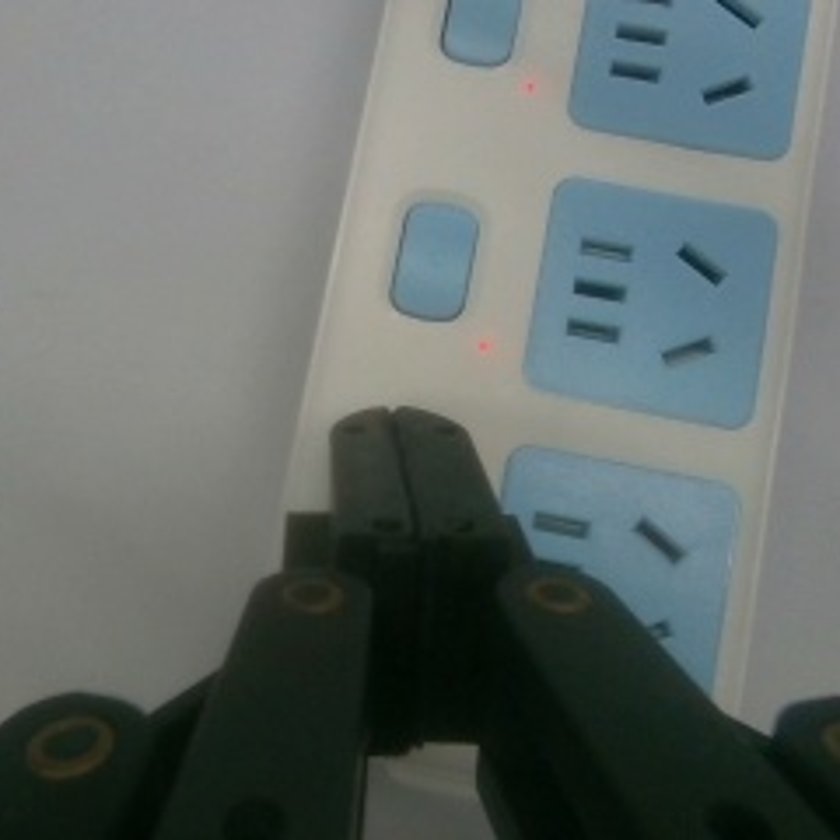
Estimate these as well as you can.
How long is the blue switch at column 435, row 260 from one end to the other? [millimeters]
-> 19 millimeters
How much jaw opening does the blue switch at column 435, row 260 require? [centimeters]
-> 1.1 centimeters
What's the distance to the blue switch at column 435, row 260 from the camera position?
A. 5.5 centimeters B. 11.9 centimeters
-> B.
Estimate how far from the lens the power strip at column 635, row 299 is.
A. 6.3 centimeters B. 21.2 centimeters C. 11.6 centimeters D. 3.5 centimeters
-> C.
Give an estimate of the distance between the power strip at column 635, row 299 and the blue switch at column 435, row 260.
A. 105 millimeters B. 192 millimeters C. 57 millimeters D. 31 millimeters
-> D.
